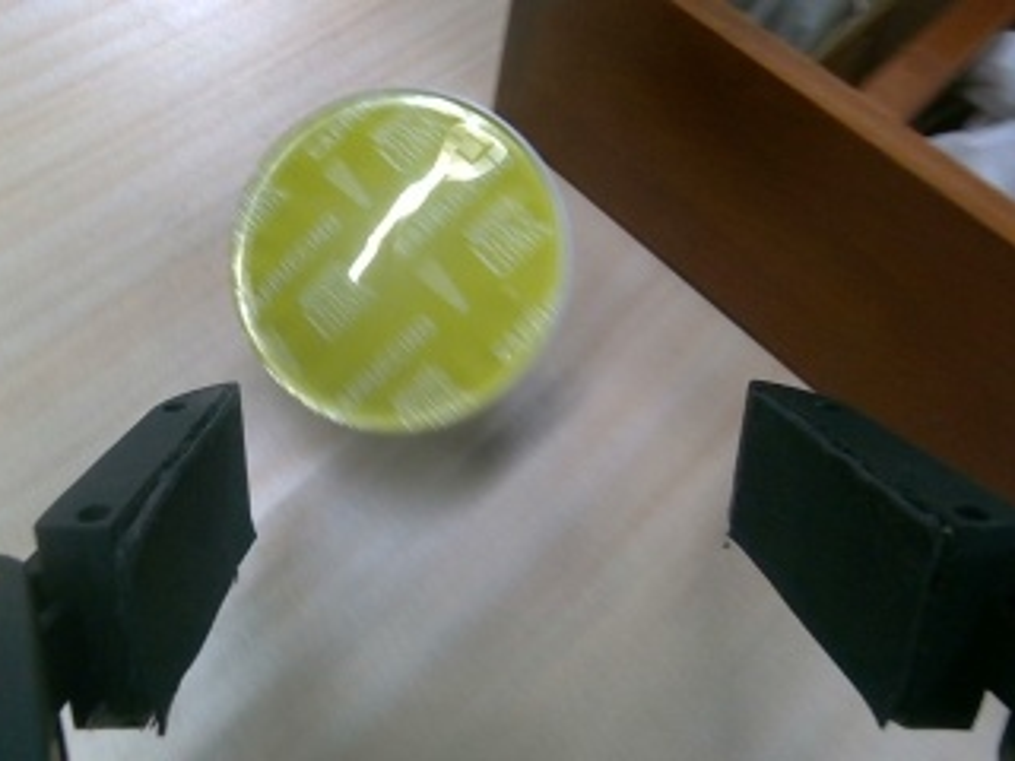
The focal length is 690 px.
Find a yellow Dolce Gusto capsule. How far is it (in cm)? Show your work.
Location: (401, 229)
Opposite edges: (401, 93), (401, 429)
Apparent span = 429 - 93 = 336 px
Physical span ~ 5.4 cm
Depth = focal length * physical span / apparent span = 690 * 5.4 / 336 = 11.1 cm
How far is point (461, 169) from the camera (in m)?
0.11
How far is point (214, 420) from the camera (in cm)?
8.4
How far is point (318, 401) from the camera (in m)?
0.11
